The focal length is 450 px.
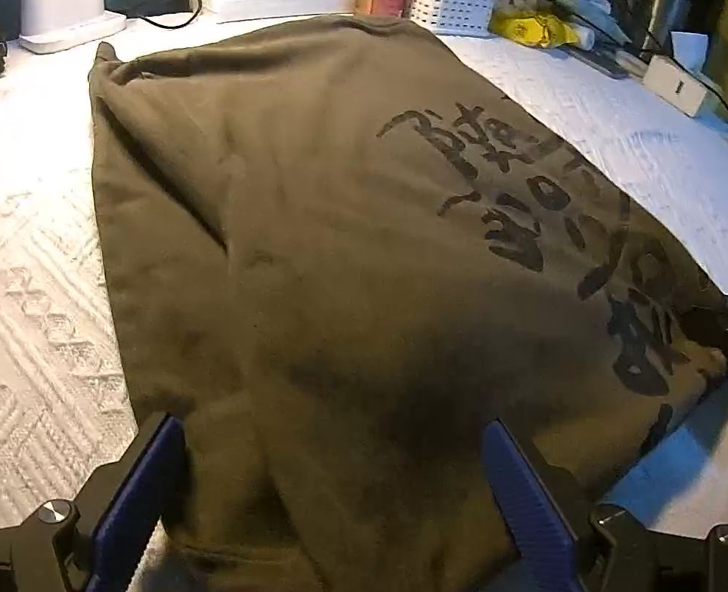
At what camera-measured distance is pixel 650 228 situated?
7.77 inches

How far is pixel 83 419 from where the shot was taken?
0.113 meters

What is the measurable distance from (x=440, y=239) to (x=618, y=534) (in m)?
0.123

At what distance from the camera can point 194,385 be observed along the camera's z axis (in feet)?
0.393

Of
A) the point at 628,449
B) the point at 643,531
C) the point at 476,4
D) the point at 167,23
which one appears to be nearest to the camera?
the point at 643,531

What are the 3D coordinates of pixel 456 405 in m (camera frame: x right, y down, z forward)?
(0.026, 0.031, 0.124)

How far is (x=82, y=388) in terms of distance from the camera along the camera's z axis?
0.119m

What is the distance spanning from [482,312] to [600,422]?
5.6cm

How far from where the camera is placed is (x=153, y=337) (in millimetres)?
128

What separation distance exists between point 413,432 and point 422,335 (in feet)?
0.094

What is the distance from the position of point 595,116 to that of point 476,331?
1.087 feet

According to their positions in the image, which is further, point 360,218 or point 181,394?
point 360,218

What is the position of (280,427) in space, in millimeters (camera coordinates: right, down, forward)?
(-21, 34, 112)

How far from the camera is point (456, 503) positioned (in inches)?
4.33

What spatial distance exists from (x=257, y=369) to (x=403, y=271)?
0.058 meters

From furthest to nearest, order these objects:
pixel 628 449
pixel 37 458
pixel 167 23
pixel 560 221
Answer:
pixel 167 23 > pixel 560 221 > pixel 628 449 > pixel 37 458

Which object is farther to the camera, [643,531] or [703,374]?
[703,374]

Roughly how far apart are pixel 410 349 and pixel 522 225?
0.310ft

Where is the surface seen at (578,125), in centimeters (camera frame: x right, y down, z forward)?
(18.1, -14.1, 32.8)

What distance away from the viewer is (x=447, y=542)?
0.103 m

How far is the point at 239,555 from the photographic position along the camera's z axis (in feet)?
0.308

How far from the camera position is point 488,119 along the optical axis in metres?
0.253
